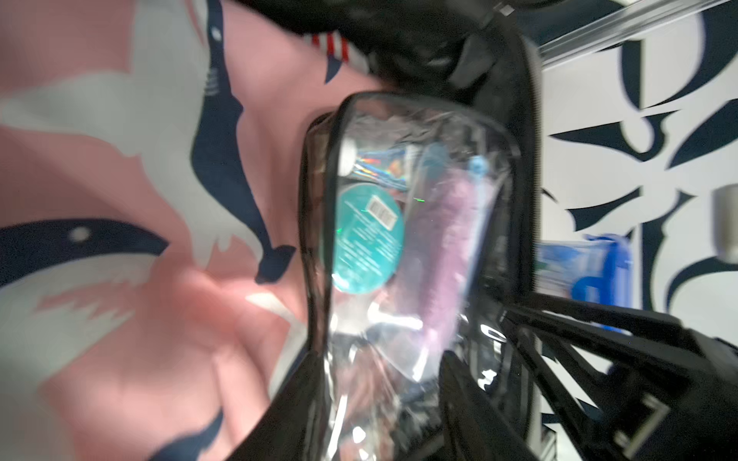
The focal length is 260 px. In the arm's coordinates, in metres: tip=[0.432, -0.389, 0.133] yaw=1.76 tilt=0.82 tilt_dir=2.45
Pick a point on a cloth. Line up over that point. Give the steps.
Cloth: pixel (162, 101)
Where the gripper would land: (306, 326)
Gap right in the image ≈ -0.060 m
Gap up in the image ≈ 0.085 m
Image right, in the arm's axes = (cos(yaw), sin(yaw)) = (cos(1.76), sin(1.76)) = (-0.188, 0.982)
Image up, in the arm's axes = (-sin(yaw), cos(yaw)) = (-0.982, -0.188)
Move = gap right * image right + gap up * image up = -0.060 * (-0.188, 0.982) + 0.085 * (-0.982, -0.188) = (-0.072, -0.075) m
New position = tip + move = (0.432, -0.389) + (-0.072, -0.075) = (0.360, -0.464) m
Length of the move = sqrt((-0.072)^2 + (-0.075)^2) = 0.104 m
Lined up to begin with (within 0.02 m)? 0.104 >= 0.02, so no
